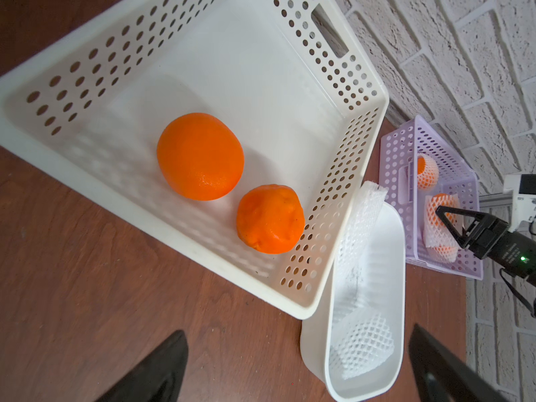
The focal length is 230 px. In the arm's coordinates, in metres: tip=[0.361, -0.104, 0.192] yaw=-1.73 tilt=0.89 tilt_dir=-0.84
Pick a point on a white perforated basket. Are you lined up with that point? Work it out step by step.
White perforated basket: at (87, 69)
Spot straight below the gripper: (193, 285)
Offset right in the image ~ -0.095 m
Offset up in the image ~ 0.153 m
Image right, in the arm's axes = (cos(yaw), sin(yaw)) = (cos(-1.73), sin(-1.73)) = (-0.159, -0.987)
Image up, in the arm's axes = (-sin(yaw), cos(yaw)) = (0.987, -0.159)
Move = offset right * image right + offset up * image up = -0.095 * (-0.159, -0.987) + 0.153 * (0.987, -0.159) = (0.166, 0.069) m
Target = tip + move = (0.361, -0.104) + (0.166, 0.069) = (0.527, -0.035) m
Distance to move = sqrt(0.166**2 + 0.069**2) = 0.180 m
Lined up (within 0.02 m)? 0.180 >= 0.02, so no
